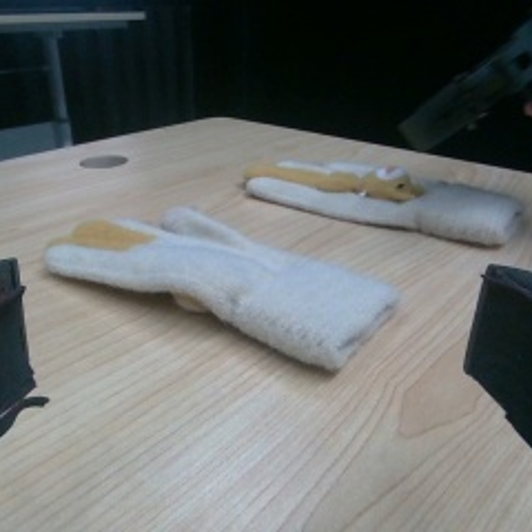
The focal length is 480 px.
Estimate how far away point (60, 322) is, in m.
0.238
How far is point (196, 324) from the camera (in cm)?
23.4
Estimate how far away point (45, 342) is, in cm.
22.3
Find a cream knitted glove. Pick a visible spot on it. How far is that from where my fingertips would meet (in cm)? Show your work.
Where the fingertips would meet: pixel (242, 298), depth ≈ 11.4 cm
Cream knitted glove: pixel (462, 213), depth ≈ 30.9 cm
Ahead = object depth - fingertip depth = 30.9 - 11.4 = 19.5 cm
Right of the fingertips ≈ 15.8 cm
Down from the fingertips ≈ -4.1 cm
Total distance = √(ahead² + right² + down²) = √(19.5² + 15.8² + (-4.1)²) = 25.4 cm
